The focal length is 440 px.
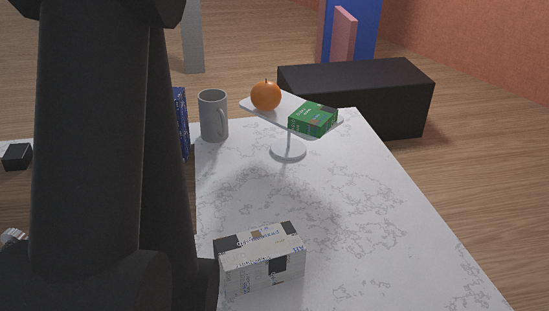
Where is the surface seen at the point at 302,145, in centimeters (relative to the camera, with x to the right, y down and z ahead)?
(6.8, -2.4, 104.8)

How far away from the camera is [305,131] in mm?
896

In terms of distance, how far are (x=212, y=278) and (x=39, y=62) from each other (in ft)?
0.952

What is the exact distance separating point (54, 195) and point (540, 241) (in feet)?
6.149

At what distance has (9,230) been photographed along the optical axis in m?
0.746

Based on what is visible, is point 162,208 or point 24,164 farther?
point 24,164

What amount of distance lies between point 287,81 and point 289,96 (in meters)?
1.044

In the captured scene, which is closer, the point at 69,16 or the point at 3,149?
the point at 69,16

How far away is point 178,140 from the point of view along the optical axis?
1.112 ft

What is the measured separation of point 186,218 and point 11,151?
0.765 metres

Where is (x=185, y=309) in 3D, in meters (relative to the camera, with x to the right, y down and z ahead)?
(-0.087, 0.151, 0.428)

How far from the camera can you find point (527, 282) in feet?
4.988

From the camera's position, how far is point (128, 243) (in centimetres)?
24.7

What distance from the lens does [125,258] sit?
0.798 ft

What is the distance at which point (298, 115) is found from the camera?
0.908 meters

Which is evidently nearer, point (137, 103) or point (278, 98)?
point (137, 103)

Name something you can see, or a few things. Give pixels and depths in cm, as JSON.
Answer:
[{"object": "mug", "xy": [213, 115], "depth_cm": 101.8}, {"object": "box", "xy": [313, 119], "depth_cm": 89.4}]

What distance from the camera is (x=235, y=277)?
674mm
